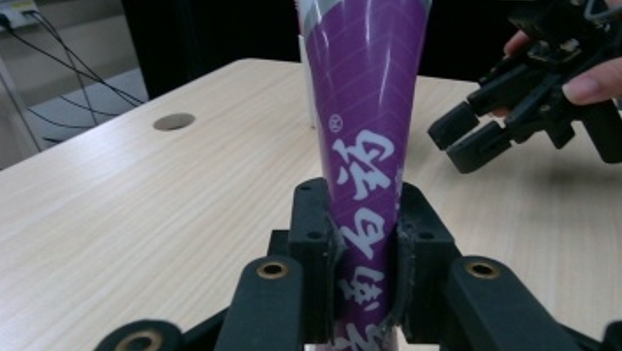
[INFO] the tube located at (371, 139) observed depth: 76 mm.
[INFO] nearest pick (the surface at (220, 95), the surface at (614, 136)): The surface at (614, 136).
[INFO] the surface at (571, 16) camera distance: 243 mm.
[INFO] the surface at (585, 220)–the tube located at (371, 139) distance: 277 mm.
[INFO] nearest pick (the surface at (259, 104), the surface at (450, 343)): The surface at (450, 343).
